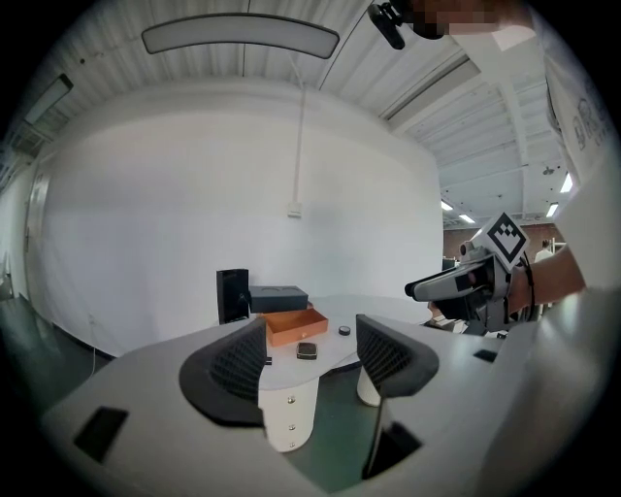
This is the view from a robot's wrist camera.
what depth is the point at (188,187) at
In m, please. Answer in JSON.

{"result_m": 0.701}

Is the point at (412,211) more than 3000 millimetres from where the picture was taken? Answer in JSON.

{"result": false}

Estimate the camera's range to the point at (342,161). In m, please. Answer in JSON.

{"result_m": 1.040}

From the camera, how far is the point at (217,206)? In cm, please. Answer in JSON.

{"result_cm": 76.8}

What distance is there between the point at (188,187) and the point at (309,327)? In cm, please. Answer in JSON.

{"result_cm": 101.5}

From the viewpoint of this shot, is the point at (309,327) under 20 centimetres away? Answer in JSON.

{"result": false}

